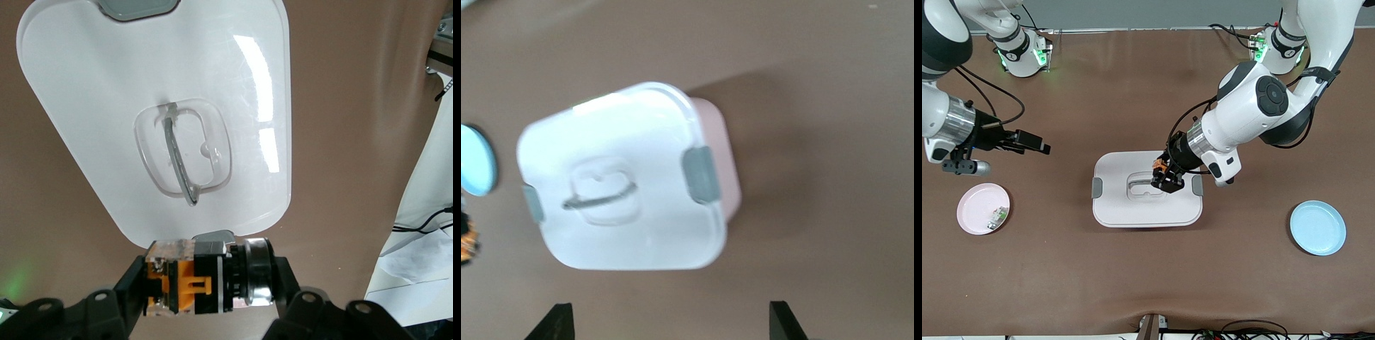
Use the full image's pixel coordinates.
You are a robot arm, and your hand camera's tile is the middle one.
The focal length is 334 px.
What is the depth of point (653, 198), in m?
0.431
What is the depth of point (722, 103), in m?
0.505
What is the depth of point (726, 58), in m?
0.485
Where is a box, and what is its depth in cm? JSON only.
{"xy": [622, 211], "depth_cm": 46.3}
